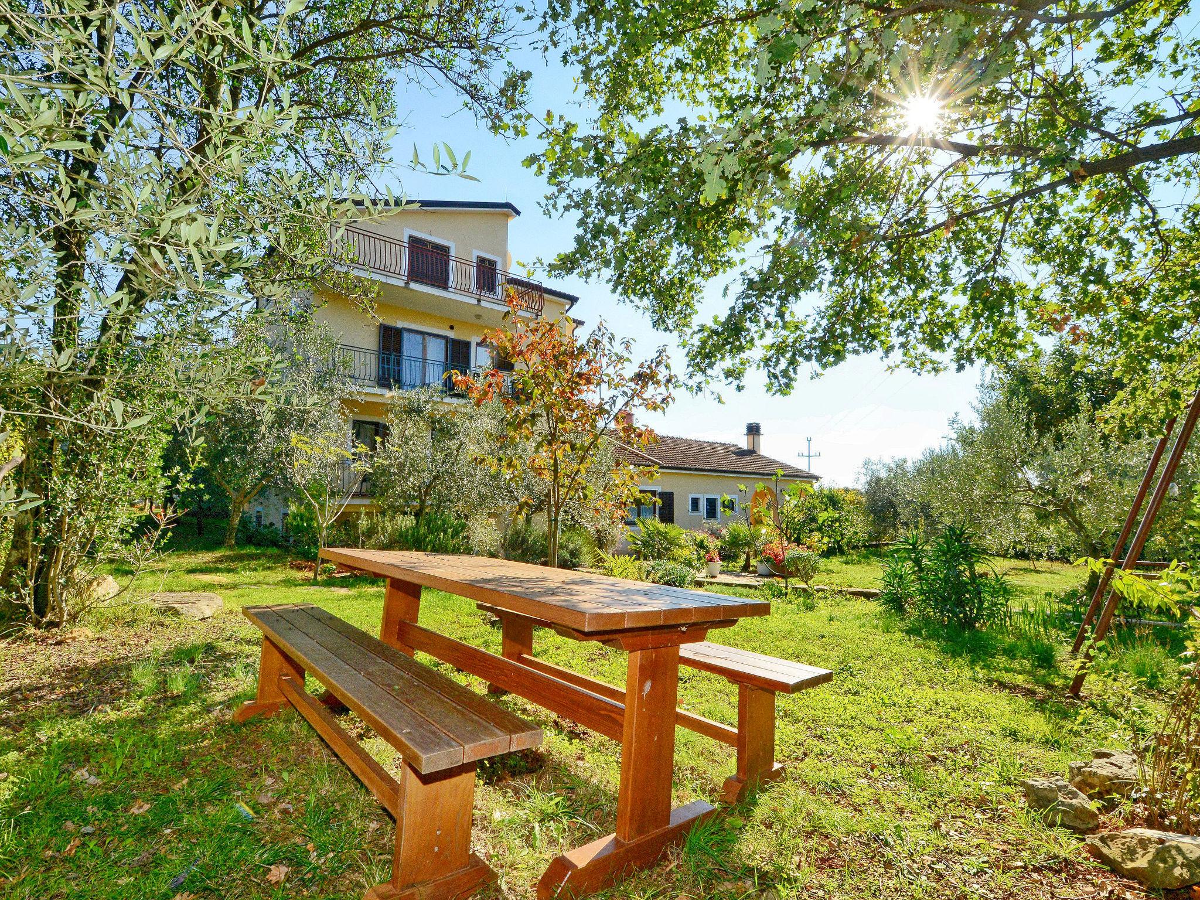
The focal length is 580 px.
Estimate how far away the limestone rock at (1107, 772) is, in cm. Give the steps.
Endpoints: (1068, 771), (1138, 771)
Physical size ≈ 36.6 cm
Size in the image = 1138 - 1068 = 70 px
Distance = focal length * physical size / size in the image = 580 * 36.6 / 70 = 303.3 cm
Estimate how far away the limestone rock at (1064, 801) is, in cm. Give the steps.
Endpoints: (1023, 779), (1093, 829)
Physical size ≈ 41.9 cm
Size in the image = sqrt((1093 - 1023)^2 + (829 - 779)^2) = 86 px
Distance = focal length * physical size / size in the image = 580 * 41.9 / 86 = 282.6 cm
